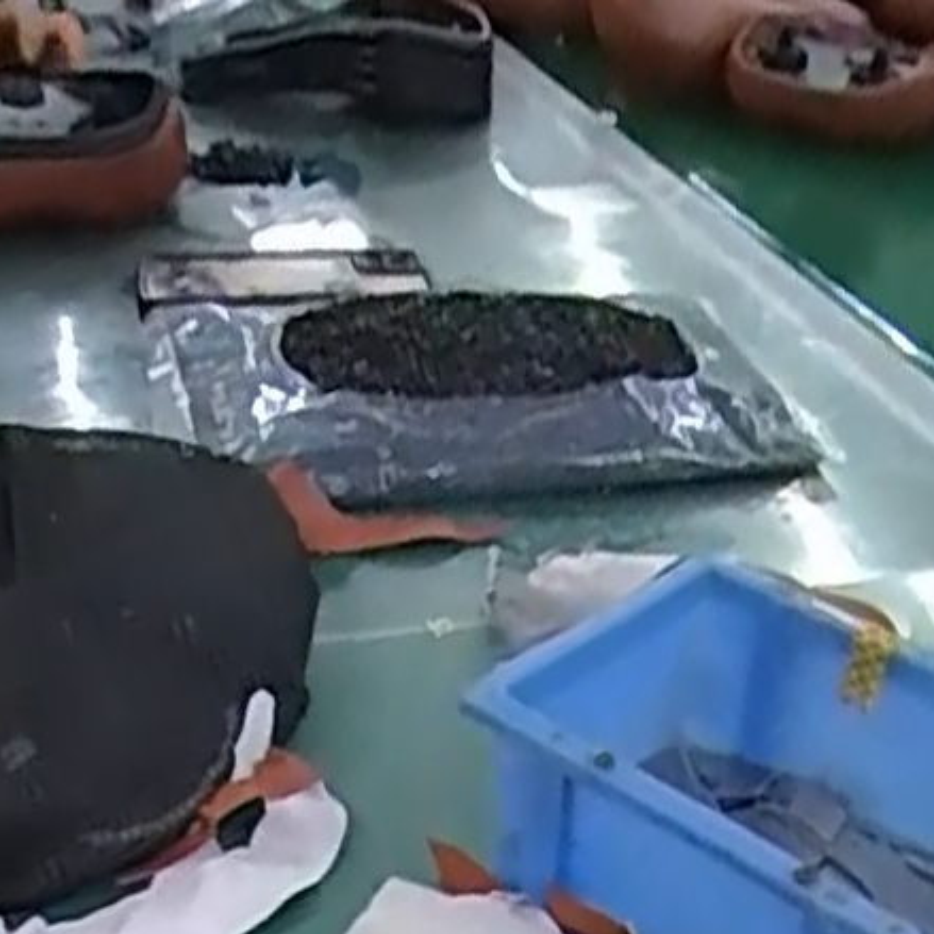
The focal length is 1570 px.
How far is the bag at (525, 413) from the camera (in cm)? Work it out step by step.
Opposite edges: (191, 426), (781, 396)
True size ≈ 28.8 cm
Apparent size = √((781 − 191)² + (426 − 396)²) = 591 px
Distance from the camera = focal length × true size / apparent size = 1570 × 28.8 / 591 = 76.5 cm
